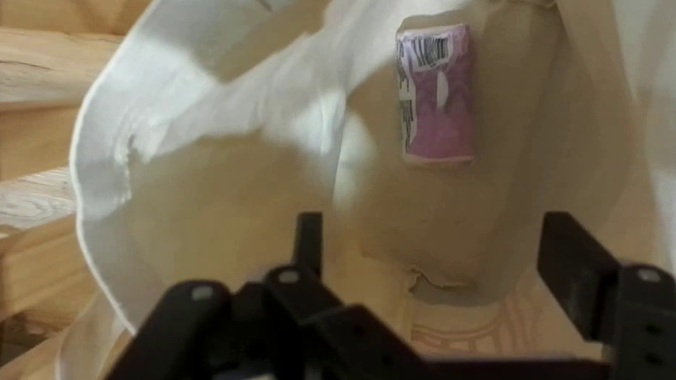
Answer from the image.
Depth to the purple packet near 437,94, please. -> It's about 43.1 centimetres away.
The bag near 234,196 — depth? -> Somewhere near 27.0 centimetres.
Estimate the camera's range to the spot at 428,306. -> It's 45.8 centimetres away.
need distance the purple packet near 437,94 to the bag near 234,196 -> Around 22.5 centimetres.
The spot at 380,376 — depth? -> Its depth is about 8.3 centimetres.
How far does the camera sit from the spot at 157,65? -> Around 16.1 centimetres.
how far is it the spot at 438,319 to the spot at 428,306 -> Somewhere around 2.0 centimetres.
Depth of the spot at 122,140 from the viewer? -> Roughly 17.8 centimetres.
